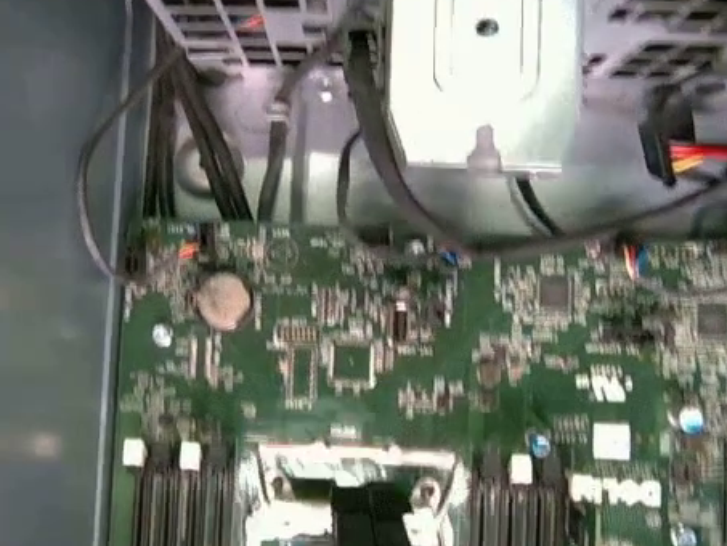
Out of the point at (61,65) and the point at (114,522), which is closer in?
the point at (61,65)
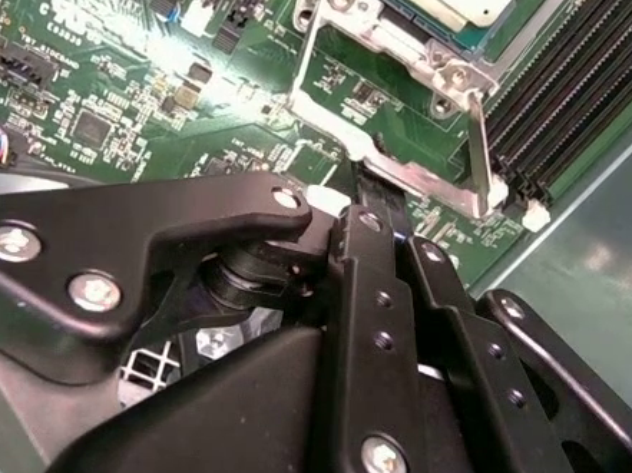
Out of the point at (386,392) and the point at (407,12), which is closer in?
the point at (386,392)
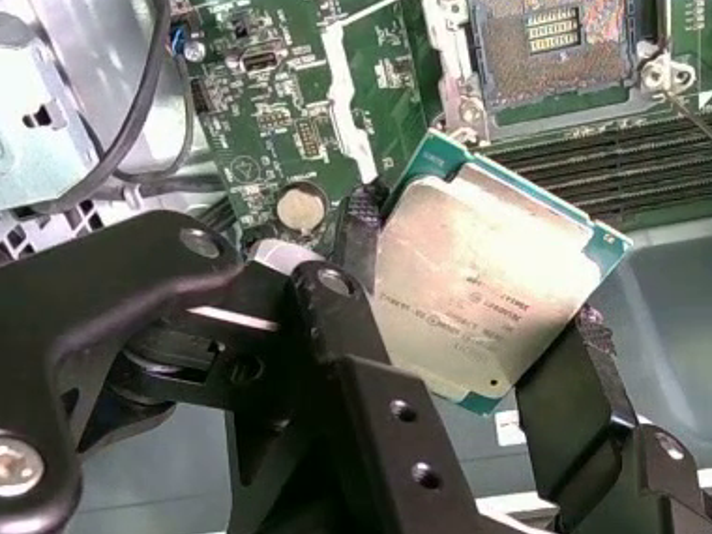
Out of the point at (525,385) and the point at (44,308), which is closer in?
the point at (44,308)
